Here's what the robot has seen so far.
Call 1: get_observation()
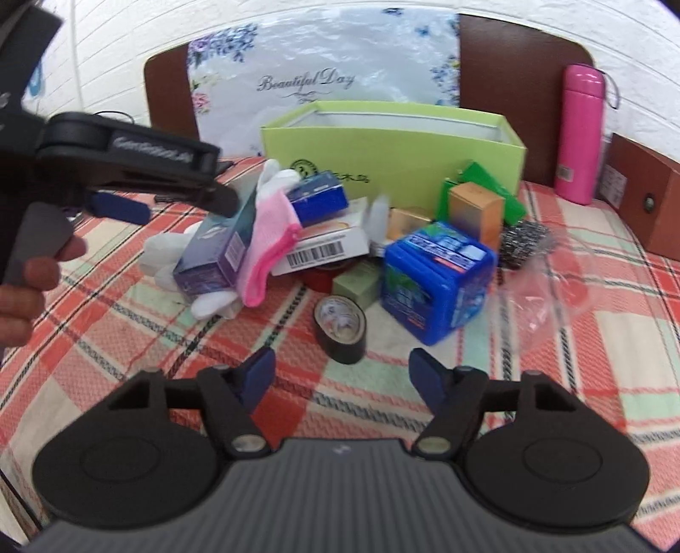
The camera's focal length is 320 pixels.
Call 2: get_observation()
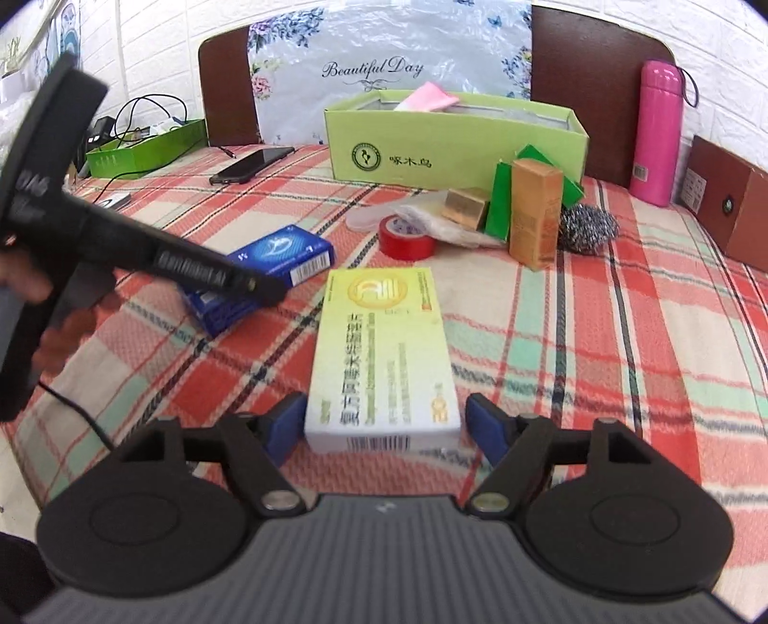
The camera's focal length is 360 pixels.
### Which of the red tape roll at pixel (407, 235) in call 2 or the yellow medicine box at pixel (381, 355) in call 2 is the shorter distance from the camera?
the yellow medicine box

